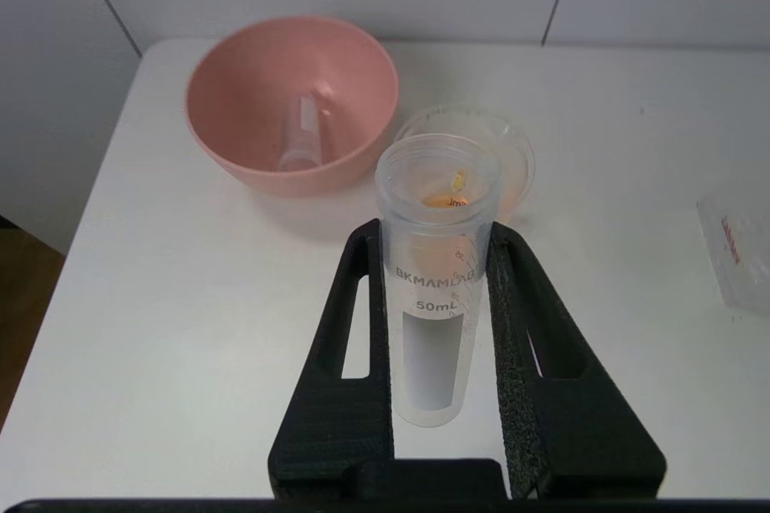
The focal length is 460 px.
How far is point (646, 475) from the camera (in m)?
0.063
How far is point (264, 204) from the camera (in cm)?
37.5
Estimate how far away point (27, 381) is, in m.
0.318
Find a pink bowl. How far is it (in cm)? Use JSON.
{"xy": [287, 58], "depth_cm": 37.1}
